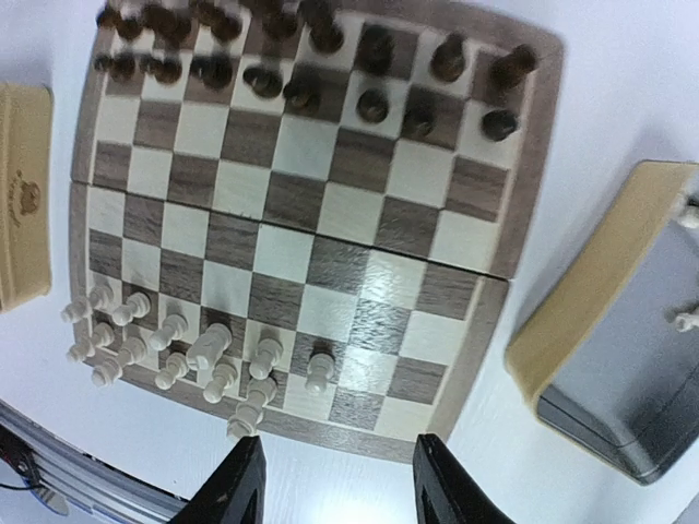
I'd like to know the distance between the spot at (49, 131) and the spot at (108, 275). In cm, please. Return JSON.
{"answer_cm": 13.5}
How far back from the lens is the spot at (108, 275)? In cm, please. Return JSON.
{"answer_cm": 22.1}
What's the distance between the spot at (472, 228) and the spot at (490, 401)? In cm, please. Return JSON.
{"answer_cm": 13.4}
Work out whether the spot at (490, 401) or the spot at (269, 129) is the more distant one. Return JSON.
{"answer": "spot at (490, 401)"}
Distance of the spot at (627, 288) relative to the spot at (642, 202)? In cm, please. Return JSON.
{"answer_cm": 7.2}
